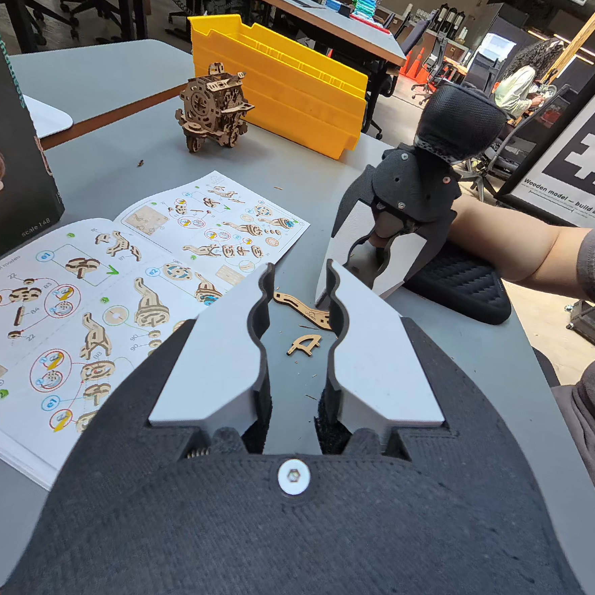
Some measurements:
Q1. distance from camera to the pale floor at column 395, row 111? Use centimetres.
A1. 410.6 centimetres

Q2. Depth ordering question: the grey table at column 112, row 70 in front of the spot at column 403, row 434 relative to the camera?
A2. nope

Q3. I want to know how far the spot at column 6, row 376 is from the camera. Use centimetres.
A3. 15.4 centimetres

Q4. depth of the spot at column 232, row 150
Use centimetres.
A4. 38.7 centimetres

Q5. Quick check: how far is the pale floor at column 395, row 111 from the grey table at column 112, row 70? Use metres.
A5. 4.849 metres

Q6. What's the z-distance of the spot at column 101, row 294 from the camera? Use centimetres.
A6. 18.7 centimetres

